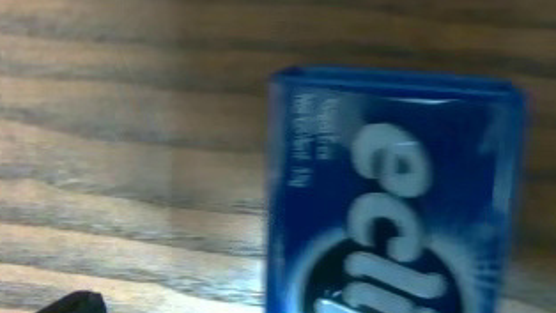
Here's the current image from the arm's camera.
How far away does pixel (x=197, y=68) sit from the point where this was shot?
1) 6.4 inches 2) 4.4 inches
2
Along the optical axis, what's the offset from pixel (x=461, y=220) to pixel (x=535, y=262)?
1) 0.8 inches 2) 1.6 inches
1
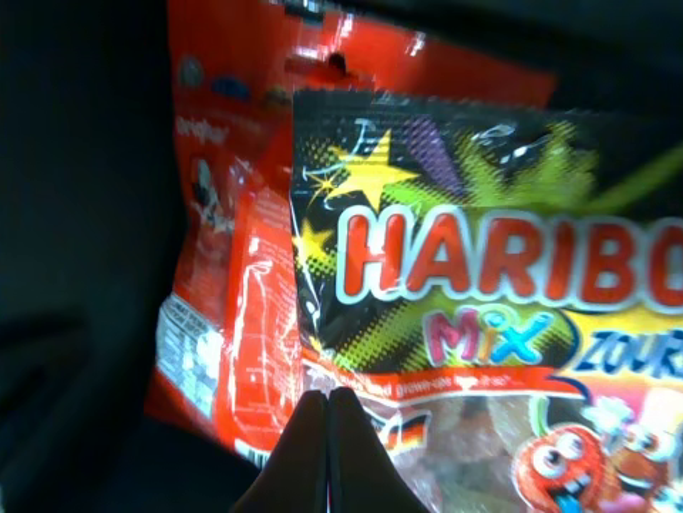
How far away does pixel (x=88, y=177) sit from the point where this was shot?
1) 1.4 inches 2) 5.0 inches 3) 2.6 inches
2
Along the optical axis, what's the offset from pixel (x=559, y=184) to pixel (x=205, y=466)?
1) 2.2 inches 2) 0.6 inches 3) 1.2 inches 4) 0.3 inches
1
